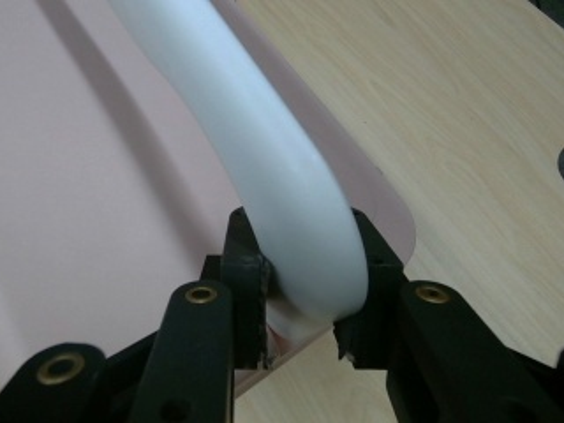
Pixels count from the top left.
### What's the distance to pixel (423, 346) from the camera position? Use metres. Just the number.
0.062

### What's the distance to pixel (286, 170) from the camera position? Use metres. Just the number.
0.070

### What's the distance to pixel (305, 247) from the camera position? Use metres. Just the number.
0.073

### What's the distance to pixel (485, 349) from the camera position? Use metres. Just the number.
0.059

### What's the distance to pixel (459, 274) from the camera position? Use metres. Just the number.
0.301

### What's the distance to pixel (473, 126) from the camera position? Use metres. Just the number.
0.336

